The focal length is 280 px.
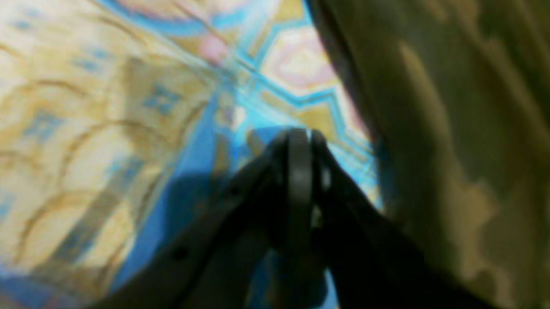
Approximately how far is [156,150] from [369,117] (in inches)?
3.66

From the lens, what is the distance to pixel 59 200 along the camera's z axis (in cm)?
10.4

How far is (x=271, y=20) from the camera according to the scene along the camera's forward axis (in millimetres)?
123

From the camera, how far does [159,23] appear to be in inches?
4.51

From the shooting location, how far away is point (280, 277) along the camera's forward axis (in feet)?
0.376

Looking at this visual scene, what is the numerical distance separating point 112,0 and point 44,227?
0.087 m

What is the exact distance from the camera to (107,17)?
0.112 metres

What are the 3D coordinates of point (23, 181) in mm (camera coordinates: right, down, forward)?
(-87, 10, 102)

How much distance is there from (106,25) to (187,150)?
0.055 metres

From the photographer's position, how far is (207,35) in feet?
0.386

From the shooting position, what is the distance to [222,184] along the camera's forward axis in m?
0.114

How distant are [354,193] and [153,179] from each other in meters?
0.076

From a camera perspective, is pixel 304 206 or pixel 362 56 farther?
pixel 362 56

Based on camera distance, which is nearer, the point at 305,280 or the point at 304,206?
the point at 304,206

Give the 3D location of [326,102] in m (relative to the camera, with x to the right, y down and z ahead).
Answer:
(0.024, -0.024, 0.125)

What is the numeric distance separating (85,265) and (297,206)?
80mm

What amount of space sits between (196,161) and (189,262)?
0.057m

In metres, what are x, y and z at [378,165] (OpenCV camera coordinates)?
(0.049, 0.005, 0.127)

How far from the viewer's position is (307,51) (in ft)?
0.412

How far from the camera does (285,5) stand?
12.5cm
